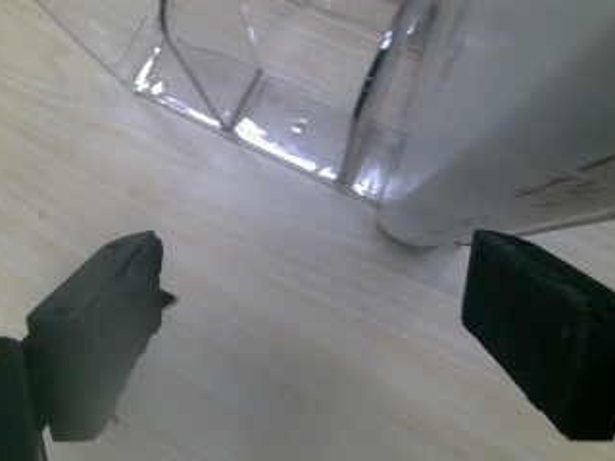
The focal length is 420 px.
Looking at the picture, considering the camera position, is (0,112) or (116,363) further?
(0,112)

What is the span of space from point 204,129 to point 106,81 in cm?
8.0

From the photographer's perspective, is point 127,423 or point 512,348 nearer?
point 512,348

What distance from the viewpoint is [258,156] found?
0.863 ft

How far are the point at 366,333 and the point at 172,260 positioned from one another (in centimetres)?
12.7

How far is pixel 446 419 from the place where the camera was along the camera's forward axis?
24.1cm

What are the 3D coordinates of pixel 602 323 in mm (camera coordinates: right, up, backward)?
(45, -14, -67)

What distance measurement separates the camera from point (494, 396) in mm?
241

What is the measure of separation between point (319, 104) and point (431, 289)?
0.131 metres

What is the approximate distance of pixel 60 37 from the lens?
282mm

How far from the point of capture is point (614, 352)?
68 mm

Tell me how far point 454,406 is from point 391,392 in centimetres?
3.5

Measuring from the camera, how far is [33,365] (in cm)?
6.2

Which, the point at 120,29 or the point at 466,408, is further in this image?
the point at 120,29

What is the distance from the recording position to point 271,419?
0.246m

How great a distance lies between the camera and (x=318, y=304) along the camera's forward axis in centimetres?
25.1

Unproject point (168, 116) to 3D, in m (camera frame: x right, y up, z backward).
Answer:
(-0.092, 0.076, -0.270)
